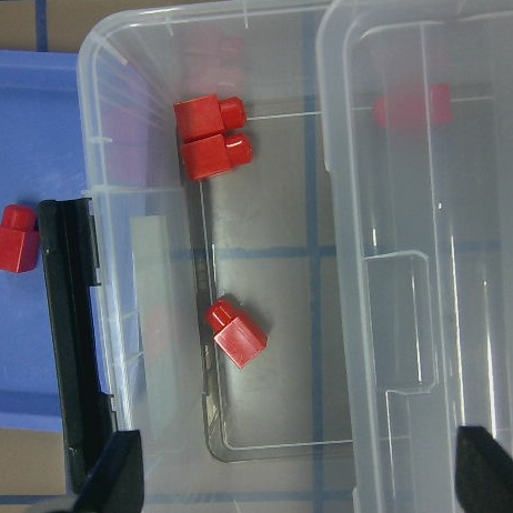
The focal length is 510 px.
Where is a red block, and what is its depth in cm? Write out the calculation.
Position in the image: (12, 249)
Edge pixels: (8, 271), (20, 206)
Apparent size = sqrt((20 - 8)^2 + (271 - 206)^2) = 66 px
Physical size: about 5.8 cm
Distance from the camera = focal length * physical size / apparent size = 510 * 5.8 / 66 = 44.8 cm
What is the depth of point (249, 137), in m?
0.46
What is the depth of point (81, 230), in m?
0.31
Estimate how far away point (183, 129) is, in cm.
42.7
